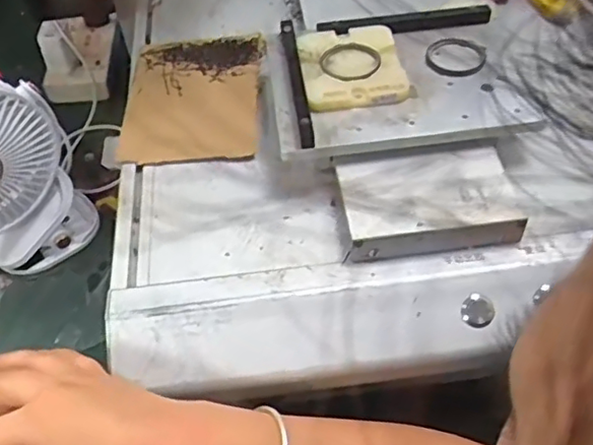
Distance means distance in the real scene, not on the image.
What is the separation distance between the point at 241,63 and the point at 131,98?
0.342ft

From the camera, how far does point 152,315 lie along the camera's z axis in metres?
0.413

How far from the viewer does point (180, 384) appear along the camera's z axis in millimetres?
407

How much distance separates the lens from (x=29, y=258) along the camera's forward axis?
62.4 centimetres

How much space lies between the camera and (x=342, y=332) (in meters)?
0.411

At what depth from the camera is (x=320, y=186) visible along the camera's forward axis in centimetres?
47.7

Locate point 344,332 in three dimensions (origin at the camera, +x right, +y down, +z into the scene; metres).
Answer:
(0.031, 0.072, 0.411)

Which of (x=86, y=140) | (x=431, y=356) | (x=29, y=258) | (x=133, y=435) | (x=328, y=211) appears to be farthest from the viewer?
(x=86, y=140)

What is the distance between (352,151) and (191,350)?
0.176m

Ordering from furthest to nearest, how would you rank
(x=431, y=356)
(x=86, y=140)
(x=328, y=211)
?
(x=86, y=140) → (x=328, y=211) → (x=431, y=356)

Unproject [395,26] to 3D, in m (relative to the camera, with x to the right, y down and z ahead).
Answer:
(0.080, -0.158, 0.509)

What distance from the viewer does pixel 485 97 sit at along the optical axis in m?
0.463

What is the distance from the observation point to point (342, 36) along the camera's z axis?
504mm

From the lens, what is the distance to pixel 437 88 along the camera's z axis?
476 mm

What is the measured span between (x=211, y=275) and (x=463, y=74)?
0.802ft

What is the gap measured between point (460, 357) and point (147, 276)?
21.6 cm

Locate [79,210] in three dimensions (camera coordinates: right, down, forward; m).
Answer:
(-0.230, -0.012, 0.668)

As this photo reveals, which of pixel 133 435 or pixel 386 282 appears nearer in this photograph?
pixel 133 435

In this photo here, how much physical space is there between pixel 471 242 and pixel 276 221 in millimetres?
137

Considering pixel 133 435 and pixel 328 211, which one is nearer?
pixel 133 435

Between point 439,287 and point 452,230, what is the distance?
3.9 centimetres

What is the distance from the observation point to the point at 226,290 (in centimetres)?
42.1
